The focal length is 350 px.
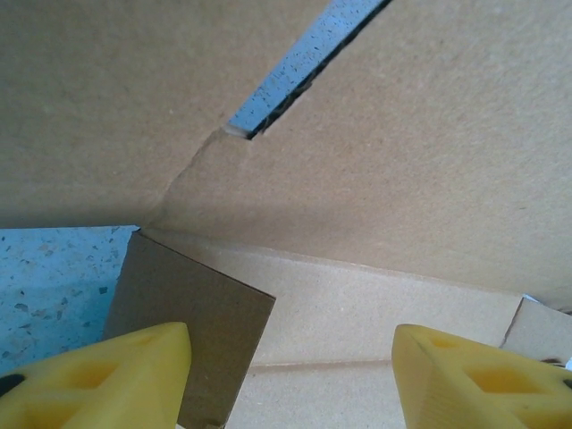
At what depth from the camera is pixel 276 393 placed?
0.143m

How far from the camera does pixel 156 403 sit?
0.073m

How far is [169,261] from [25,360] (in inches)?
2.80

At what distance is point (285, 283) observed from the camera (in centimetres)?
13.2

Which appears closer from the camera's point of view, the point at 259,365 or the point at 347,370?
the point at 259,365

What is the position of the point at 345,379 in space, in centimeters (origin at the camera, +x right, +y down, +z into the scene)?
(2.9, 8.1, 16.9)

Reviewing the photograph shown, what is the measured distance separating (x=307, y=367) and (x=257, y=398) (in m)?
0.027

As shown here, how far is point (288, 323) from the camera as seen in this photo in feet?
0.459

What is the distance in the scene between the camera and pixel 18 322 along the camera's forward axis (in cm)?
11.8

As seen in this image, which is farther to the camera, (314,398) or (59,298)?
(314,398)

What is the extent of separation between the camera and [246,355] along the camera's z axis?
0.089 metres

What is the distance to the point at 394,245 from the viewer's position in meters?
0.142

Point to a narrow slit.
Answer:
[304, 67]

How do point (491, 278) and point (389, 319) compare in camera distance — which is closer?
point (389, 319)

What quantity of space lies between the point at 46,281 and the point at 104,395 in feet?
0.290

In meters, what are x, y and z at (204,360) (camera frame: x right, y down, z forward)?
(-0.021, 0.038, 0.089)

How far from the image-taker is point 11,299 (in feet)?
0.389

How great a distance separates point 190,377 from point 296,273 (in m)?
0.056
